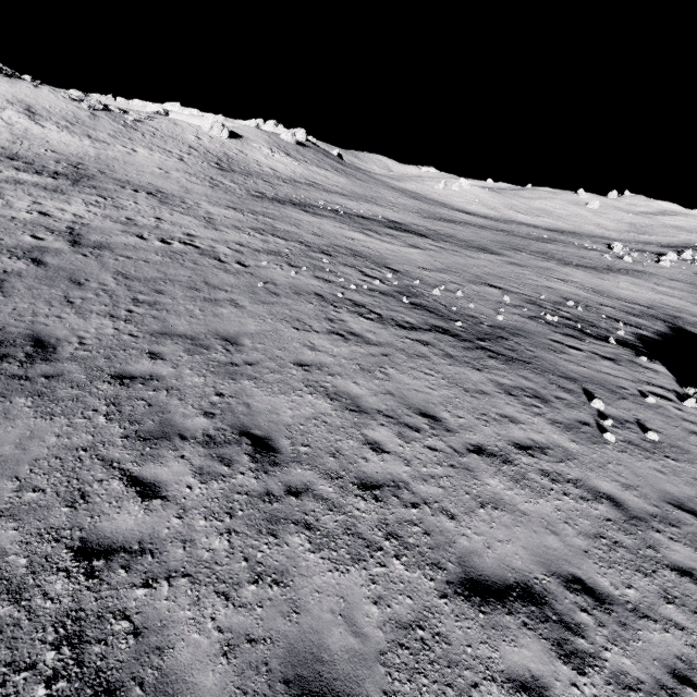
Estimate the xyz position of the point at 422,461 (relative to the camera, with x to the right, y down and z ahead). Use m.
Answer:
(1.51, 2.32, 7.18)

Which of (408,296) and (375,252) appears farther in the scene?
(375,252)

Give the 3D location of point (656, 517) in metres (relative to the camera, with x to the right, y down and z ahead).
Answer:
(6.18, 3.40, 7.00)

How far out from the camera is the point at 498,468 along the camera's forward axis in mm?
7402

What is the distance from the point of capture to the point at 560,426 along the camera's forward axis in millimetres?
9227

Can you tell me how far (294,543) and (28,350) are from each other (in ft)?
24.9

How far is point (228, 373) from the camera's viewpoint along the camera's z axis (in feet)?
28.1

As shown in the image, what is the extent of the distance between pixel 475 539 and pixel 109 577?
17.4 ft

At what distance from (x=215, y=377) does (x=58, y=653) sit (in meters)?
5.32

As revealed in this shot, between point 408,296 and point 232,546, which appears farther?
point 408,296

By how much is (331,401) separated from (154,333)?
5291mm

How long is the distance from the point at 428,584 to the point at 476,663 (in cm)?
97

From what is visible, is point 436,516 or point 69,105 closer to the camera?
point 436,516

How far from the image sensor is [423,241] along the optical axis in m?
30.7

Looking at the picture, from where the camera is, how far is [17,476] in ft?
17.1

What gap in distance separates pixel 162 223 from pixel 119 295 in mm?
9639

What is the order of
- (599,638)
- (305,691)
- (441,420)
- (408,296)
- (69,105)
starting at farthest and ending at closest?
(69,105)
(408,296)
(441,420)
(599,638)
(305,691)

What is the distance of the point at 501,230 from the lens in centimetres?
5116

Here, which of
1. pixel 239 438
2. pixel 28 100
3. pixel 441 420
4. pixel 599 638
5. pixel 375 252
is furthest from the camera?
pixel 28 100

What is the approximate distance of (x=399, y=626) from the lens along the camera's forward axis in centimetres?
447

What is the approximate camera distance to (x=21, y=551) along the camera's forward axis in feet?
14.4

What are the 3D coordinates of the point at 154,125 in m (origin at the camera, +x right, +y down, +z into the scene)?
(-26.65, -30.54, 47.78)

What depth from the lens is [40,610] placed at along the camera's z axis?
3.91 metres
